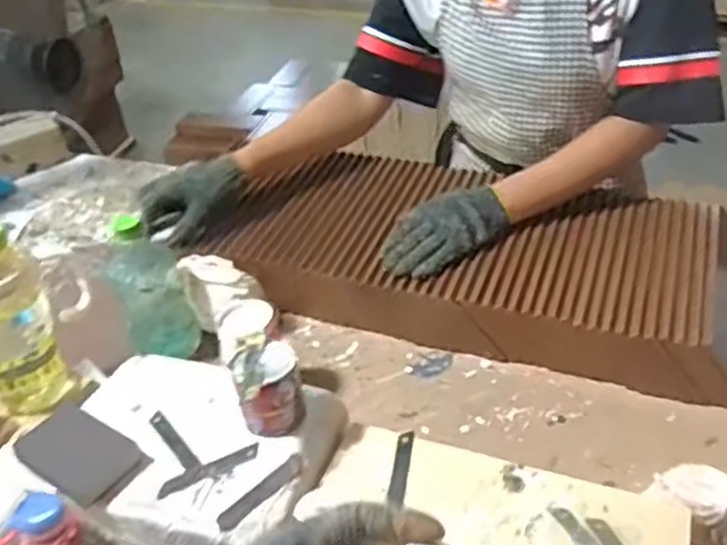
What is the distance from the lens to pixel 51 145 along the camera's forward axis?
54.74 inches

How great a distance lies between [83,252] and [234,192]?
28.2cm

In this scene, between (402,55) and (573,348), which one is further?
(402,55)

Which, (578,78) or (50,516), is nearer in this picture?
(50,516)

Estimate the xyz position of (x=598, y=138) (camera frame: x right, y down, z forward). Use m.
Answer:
(0.318, -0.182, 0.966)

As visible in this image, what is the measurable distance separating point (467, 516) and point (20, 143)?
3.570 feet

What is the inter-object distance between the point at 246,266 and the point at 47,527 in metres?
0.543

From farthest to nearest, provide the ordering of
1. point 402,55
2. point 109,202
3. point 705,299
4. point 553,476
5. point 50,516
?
1. point 109,202
2. point 402,55
3. point 705,299
4. point 553,476
5. point 50,516

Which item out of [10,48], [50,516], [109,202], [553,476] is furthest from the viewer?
[10,48]

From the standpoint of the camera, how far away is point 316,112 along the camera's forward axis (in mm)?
1079

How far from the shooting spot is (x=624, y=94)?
97.5 centimetres

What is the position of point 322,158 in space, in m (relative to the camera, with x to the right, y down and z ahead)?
(-0.062, -0.175, 1.117)

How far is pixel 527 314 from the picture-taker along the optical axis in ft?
2.813

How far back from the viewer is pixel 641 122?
962mm

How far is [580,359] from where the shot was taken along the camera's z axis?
2.842 ft

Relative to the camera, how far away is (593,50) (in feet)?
3.091

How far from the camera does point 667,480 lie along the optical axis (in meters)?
0.718

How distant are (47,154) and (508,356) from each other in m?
0.958

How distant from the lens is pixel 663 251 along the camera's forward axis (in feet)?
3.035

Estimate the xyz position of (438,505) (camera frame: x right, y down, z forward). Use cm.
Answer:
(7.0, 21.6, 67.0)

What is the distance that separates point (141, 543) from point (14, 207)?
859mm

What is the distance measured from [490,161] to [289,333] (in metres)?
0.436

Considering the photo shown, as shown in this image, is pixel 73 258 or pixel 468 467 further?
pixel 73 258
